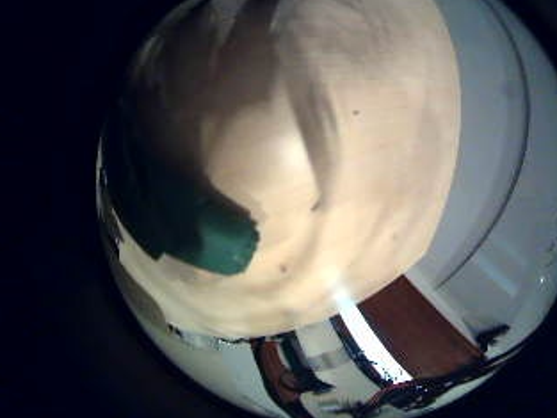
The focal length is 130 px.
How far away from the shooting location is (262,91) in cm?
4.6

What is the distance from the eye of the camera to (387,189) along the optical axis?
0.246ft

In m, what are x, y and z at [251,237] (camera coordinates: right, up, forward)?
(-0.013, -0.014, 0.068)

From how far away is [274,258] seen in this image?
102 mm

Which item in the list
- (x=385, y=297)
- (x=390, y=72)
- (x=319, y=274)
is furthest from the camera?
(x=385, y=297)

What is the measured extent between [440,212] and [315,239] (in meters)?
0.227

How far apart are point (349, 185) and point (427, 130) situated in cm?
8.8

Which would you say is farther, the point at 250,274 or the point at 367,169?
the point at 250,274

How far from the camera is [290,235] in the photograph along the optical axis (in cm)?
9.0

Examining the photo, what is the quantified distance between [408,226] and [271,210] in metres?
0.154

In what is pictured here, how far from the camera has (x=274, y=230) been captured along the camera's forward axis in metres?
0.087

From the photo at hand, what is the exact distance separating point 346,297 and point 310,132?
0.238 m

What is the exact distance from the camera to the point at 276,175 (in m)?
0.067

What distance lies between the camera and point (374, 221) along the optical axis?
9.2 centimetres

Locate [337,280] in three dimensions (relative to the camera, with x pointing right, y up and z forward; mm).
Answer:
(58, -84, 136)

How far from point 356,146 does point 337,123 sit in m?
0.018

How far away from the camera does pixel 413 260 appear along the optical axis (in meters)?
0.179

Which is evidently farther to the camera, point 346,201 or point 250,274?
point 250,274

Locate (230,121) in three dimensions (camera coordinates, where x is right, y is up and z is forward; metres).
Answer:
(-0.024, 0.036, 0.053)

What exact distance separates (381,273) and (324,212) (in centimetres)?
17.6

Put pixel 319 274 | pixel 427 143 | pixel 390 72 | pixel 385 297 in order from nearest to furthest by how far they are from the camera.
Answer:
pixel 390 72
pixel 427 143
pixel 319 274
pixel 385 297

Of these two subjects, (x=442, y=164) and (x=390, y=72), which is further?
(x=442, y=164)

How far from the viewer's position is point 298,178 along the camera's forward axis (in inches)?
2.70
